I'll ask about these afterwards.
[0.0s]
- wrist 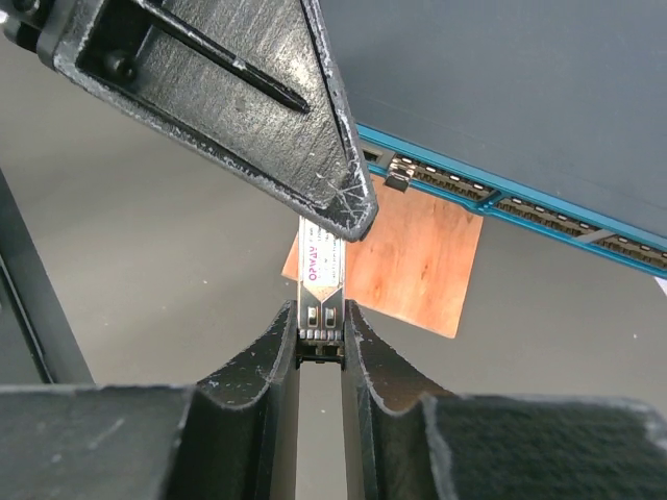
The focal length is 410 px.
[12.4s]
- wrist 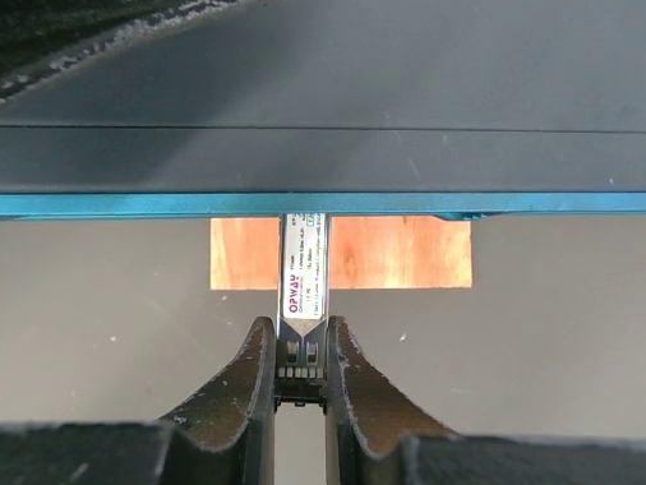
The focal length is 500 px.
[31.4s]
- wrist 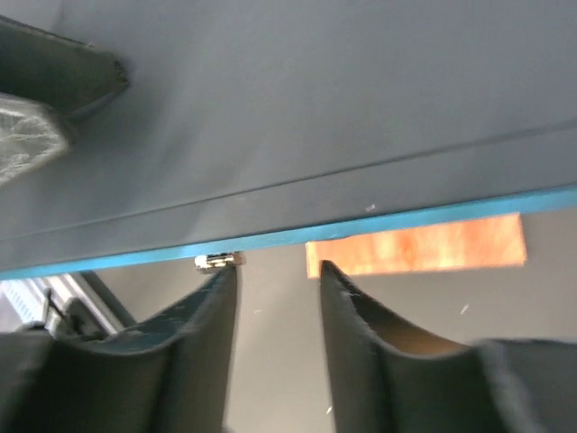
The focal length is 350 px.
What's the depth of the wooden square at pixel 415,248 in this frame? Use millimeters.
379mm
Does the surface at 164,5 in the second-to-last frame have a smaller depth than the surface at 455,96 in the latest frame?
yes
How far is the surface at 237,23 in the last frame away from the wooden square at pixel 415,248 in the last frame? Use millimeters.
310mm
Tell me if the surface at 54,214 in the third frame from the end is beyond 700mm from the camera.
no
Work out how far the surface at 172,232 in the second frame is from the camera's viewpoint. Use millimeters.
408mm
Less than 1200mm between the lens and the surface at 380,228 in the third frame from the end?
yes
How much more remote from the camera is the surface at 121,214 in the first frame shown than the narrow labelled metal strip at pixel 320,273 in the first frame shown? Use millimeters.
345mm
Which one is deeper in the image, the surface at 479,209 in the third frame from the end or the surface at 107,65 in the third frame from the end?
the surface at 479,209 in the third frame from the end
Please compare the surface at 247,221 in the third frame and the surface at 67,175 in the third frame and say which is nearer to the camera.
the surface at 247,221 in the third frame
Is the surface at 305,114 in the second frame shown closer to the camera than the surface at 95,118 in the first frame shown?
yes
